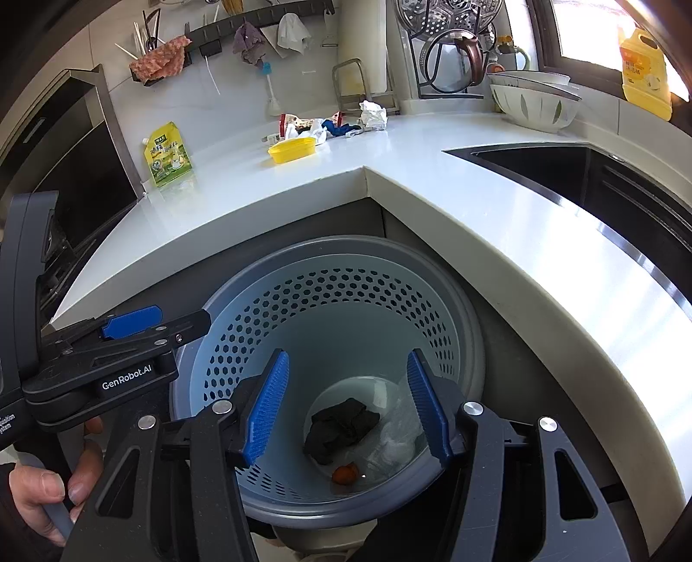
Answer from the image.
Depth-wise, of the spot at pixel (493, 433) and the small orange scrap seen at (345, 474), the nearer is the spot at pixel (493, 433).
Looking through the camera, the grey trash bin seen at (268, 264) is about 28 centimeters away.
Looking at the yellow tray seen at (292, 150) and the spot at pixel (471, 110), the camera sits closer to the yellow tray seen at (292, 150).
